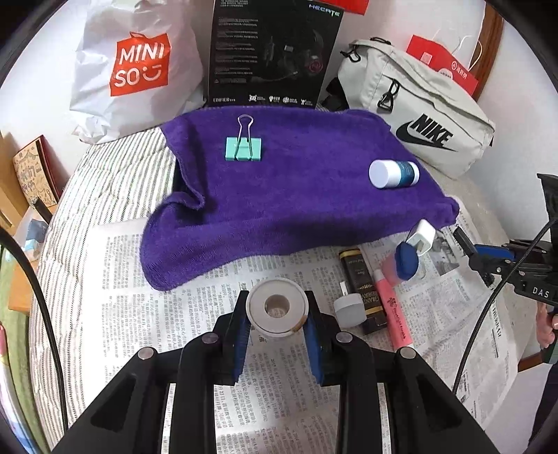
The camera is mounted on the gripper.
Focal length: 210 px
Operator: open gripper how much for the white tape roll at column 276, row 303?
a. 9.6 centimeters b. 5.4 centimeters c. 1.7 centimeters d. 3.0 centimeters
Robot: d
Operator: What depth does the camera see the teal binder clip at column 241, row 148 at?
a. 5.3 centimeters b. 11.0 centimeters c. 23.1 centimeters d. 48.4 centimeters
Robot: c
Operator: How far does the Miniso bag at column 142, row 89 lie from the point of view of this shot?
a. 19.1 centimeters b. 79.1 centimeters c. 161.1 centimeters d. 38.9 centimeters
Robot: a
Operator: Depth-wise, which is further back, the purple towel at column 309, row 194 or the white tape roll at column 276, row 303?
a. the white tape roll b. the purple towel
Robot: b
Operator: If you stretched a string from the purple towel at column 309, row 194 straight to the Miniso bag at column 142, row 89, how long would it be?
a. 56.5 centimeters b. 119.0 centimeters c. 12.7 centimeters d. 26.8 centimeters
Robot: d
